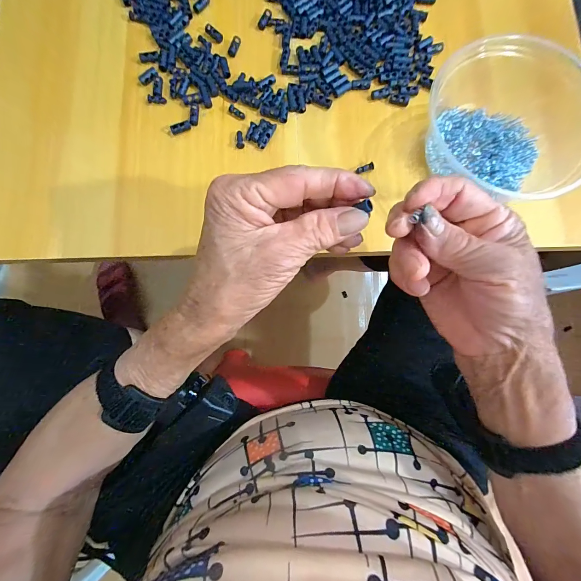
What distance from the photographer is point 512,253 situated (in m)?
0.162

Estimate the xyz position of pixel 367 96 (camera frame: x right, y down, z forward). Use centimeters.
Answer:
(7.6, -19.0, 29.2)

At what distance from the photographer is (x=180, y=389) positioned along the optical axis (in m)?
0.230

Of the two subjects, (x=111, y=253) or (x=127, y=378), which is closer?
(x=127, y=378)

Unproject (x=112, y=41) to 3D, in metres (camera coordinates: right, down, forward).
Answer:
(-0.173, -0.243, 0.291)

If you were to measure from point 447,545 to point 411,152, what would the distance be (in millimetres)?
310

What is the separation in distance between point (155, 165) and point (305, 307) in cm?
53.9

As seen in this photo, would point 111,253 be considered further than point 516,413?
Yes

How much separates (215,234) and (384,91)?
0.247 metres

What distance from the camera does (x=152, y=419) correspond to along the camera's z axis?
21.5 centimetres

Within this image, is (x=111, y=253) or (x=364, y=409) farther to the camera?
(x=364, y=409)

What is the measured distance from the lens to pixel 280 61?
0.957ft

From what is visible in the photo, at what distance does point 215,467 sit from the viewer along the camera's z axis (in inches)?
10.72

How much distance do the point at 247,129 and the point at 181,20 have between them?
135 mm

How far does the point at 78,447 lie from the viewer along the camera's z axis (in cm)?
21.0

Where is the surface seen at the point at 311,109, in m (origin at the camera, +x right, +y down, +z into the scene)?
(0.021, -0.175, 0.288)

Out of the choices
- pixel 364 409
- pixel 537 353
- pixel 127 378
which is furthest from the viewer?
pixel 364 409

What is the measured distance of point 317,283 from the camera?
765 millimetres

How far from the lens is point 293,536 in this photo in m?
0.185

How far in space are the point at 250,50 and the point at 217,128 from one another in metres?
0.090

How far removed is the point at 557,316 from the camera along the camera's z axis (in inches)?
30.20

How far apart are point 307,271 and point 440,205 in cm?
58.4

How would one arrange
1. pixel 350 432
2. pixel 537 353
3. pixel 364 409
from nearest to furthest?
1. pixel 537 353
2. pixel 350 432
3. pixel 364 409
